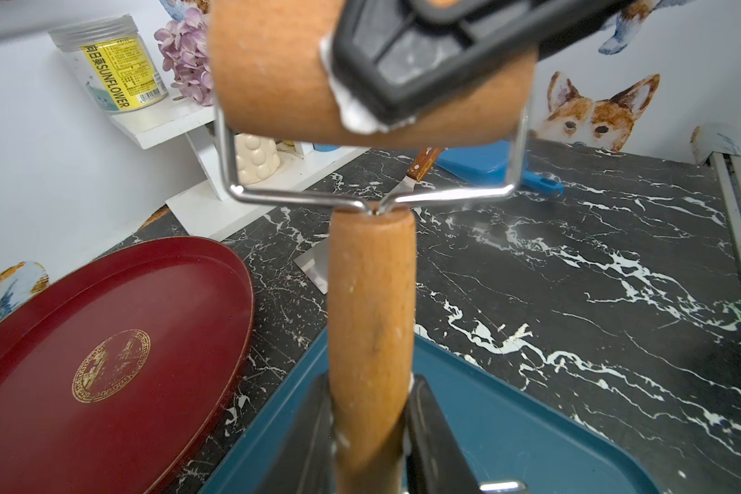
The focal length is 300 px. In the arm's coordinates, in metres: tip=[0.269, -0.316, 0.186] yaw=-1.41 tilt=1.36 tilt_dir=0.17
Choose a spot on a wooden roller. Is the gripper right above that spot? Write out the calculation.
Wooden roller: pixel (371, 307)
Going straight down, the gripper lands at: (372, 390)
Error right in the image ≈ 0.003 m
Error up in the image ≈ 0.000 m
Image right, in the arm's axes = (cos(yaw), sin(yaw)) = (cos(-1.41), sin(-1.41)) = (0.160, -0.987)
Image up, in the arm's axes = (-sin(yaw), cos(yaw)) = (0.987, 0.160)
Move = error right * image right + error up * image up = 0.003 * (0.160, -0.987) + 0.000 * (0.987, 0.160) = (0.000, -0.003) m
Goal = tip + move = (0.269, -0.316) + (0.000, -0.003) = (0.269, -0.319) m
Distance to move = sqrt(0.000^2 + (-0.003)^2) = 0.003 m
Lined up (within 0.02 m)? 0.003 < 0.02, so yes
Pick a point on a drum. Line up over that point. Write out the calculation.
Drum: pixel (277, 65)
Going straight down, the gripper lands at: (372, 390)
Error right in the image ≈ -0.011 m
Error up in the image ≈ 0.021 m
Image right, in the arm's axes = (cos(yaw), sin(yaw)) = (cos(-1.41), sin(-1.41)) = (0.160, -0.987)
Image up, in the arm's axes = (-sin(yaw), cos(yaw)) = (0.987, 0.160)
Move = error right * image right + error up * image up = -0.011 * (0.160, -0.987) + 0.021 * (0.987, 0.160) = (0.019, 0.014) m
Goal = tip + move = (0.269, -0.316) + (0.019, 0.014) = (0.288, -0.302) m
Distance to move = sqrt(0.019^2 + 0.014^2) = 0.024 m
Lined up to begin with (within 0.02 m)? 0.024 >= 0.02, so no
